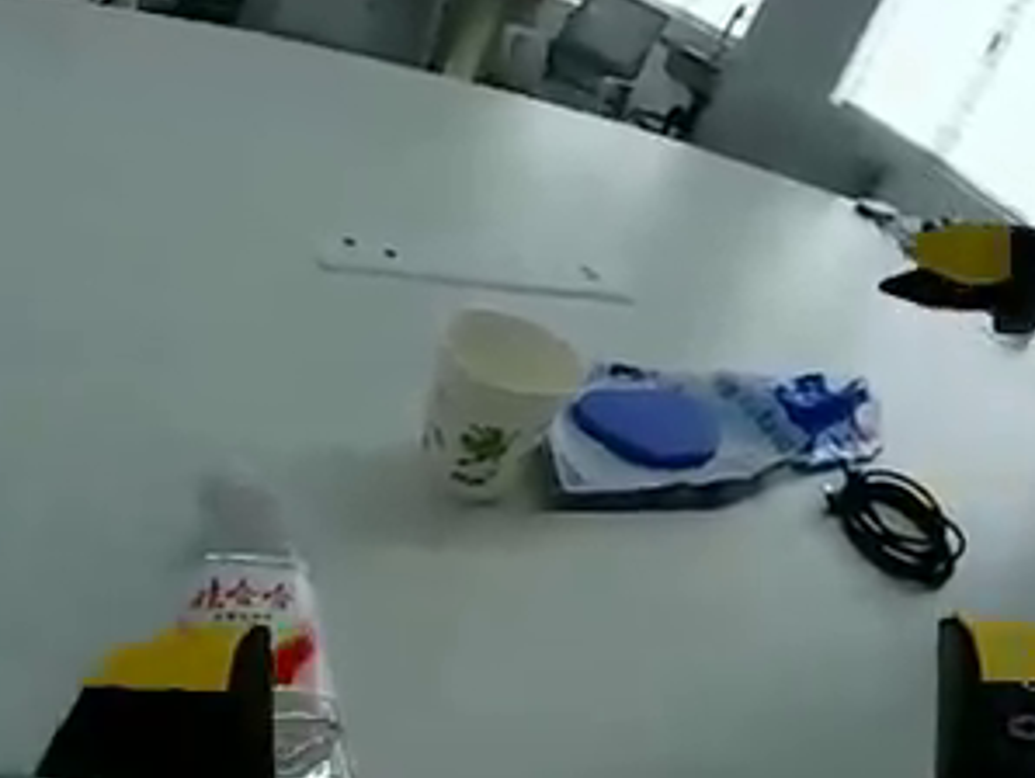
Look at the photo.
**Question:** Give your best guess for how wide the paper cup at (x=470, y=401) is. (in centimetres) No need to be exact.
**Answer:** 6 cm

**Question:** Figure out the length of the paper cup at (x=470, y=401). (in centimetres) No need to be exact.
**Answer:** 9 cm

